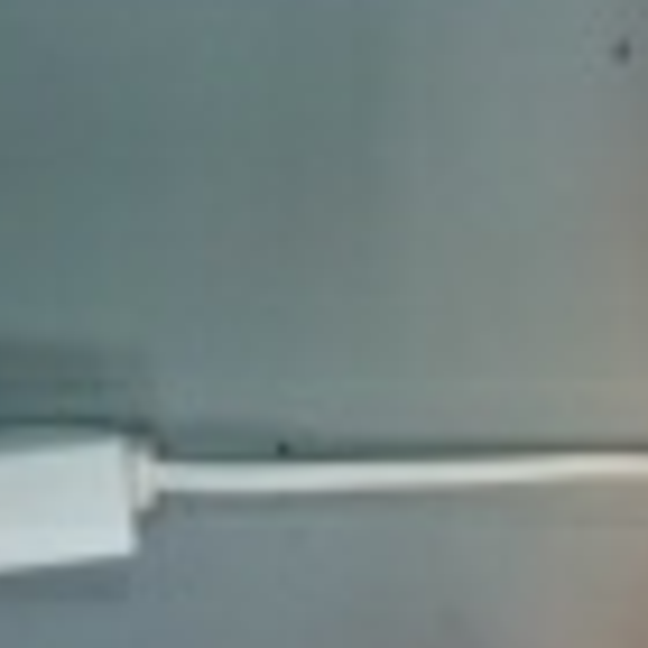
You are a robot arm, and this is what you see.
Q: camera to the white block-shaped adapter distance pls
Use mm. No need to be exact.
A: 326
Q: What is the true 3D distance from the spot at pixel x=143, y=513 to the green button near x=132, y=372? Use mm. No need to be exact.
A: Can't see any green button
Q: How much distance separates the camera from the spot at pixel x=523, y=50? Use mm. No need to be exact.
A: 316
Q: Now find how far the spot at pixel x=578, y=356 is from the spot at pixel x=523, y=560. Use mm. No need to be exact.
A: 57
